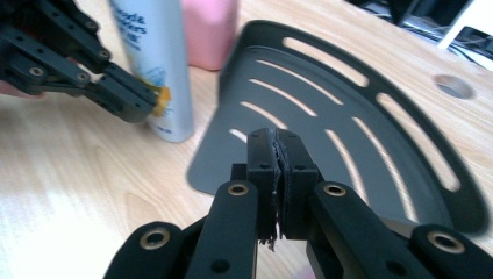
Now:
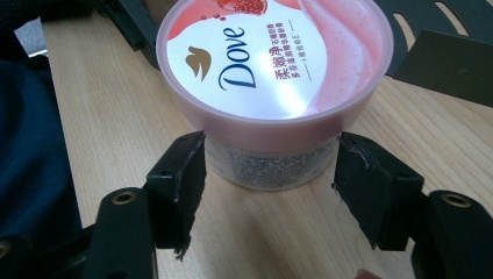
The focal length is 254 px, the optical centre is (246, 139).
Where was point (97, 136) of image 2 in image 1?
out of view
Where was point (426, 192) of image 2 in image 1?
out of view
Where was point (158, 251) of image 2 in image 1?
out of view
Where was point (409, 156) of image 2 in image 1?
out of view
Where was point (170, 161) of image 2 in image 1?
on the gripper
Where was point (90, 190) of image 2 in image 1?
out of view
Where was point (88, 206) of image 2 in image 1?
out of view
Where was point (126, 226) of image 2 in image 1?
on the gripper
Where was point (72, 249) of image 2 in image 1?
on the gripper
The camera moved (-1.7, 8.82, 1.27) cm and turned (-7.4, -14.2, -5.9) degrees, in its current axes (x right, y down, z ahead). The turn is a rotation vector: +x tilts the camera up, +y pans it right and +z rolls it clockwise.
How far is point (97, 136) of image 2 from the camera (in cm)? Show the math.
Same point in image 1: out of view, so can't triangulate
Depth ≈ 16.6 cm
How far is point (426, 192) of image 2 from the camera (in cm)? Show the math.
Same point in image 1: out of view, so can't triangulate
Depth ≈ 13.8 cm
